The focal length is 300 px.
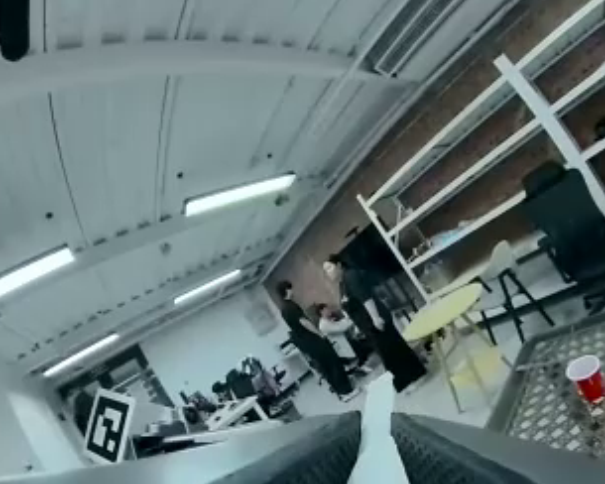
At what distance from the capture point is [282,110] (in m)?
2.798

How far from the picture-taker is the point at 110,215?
2.725 m

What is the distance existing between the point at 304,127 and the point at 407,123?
1173 millimetres

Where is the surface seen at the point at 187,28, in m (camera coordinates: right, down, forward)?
(-0.722, -1.240, 1.610)

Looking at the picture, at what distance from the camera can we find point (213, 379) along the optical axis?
5596 mm

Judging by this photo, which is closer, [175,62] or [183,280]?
[175,62]

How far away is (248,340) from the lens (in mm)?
6161

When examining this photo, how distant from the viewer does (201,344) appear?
19.325 feet

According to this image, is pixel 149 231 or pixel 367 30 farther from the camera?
pixel 149 231

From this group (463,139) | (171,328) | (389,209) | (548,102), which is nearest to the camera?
(548,102)

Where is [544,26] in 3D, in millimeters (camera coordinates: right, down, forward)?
(1957, -1991, 1798)

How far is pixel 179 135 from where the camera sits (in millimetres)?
2414

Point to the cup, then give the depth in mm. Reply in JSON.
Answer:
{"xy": [586, 379], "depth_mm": 368}

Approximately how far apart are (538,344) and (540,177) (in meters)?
1.585

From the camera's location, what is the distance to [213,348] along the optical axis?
5902 millimetres

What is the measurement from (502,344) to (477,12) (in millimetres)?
2930

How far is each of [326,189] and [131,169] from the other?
2795 mm

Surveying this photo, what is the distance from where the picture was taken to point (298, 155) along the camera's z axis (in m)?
3.700
